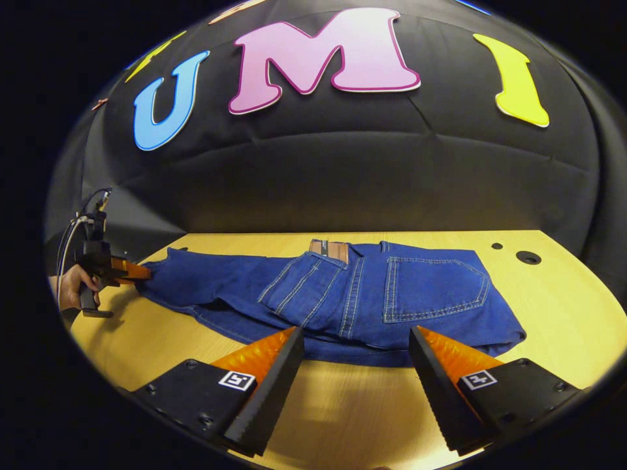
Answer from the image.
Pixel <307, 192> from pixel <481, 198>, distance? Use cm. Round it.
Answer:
35 cm
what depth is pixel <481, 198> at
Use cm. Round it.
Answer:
Roughly 30 cm.
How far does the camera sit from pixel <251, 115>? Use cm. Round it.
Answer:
It's 32 cm away.
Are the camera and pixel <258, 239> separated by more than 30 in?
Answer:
No.
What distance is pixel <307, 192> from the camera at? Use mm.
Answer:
It's about 407 mm away.
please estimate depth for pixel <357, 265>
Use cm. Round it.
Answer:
The depth is 27 cm.
